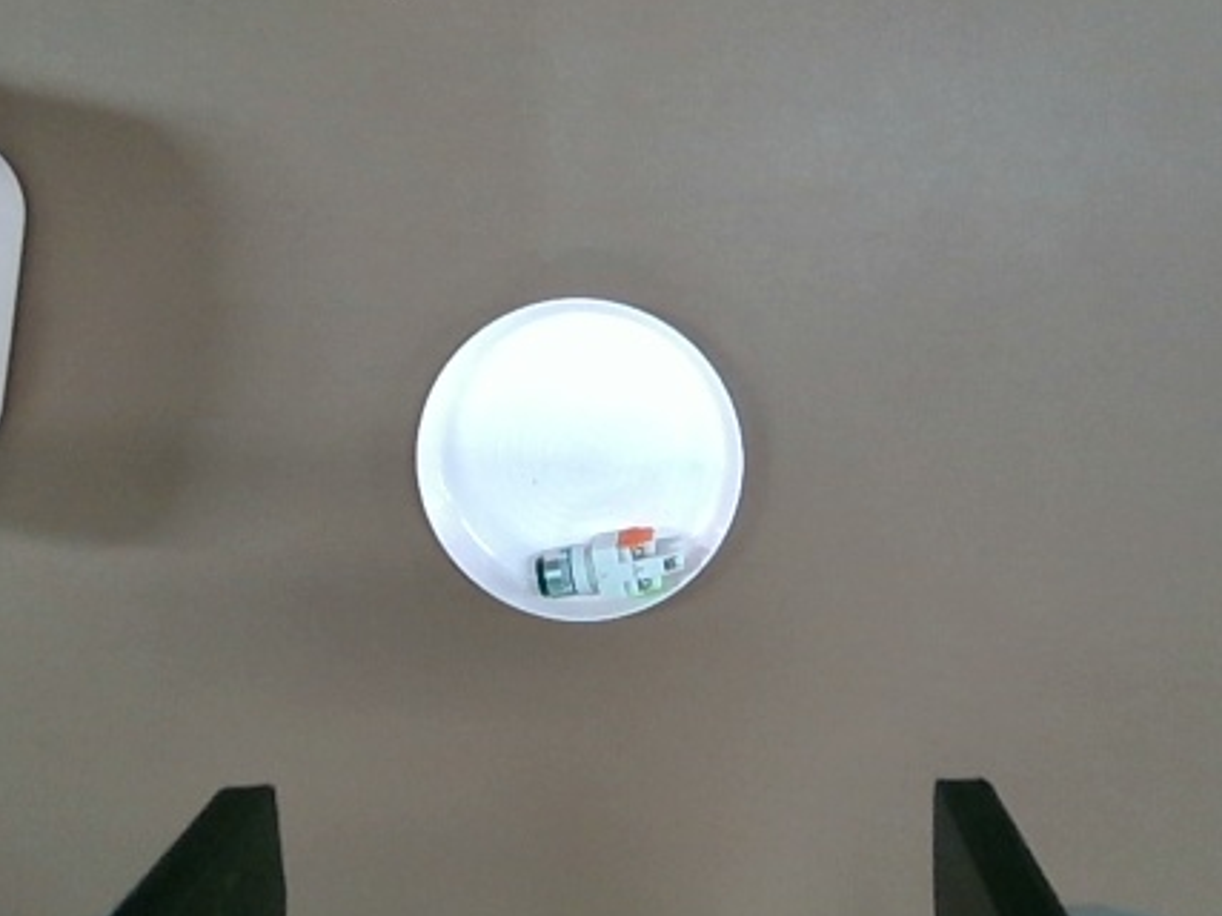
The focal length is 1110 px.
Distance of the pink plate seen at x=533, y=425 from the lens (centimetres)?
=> 63.7
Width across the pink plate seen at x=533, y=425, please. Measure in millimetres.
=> 187
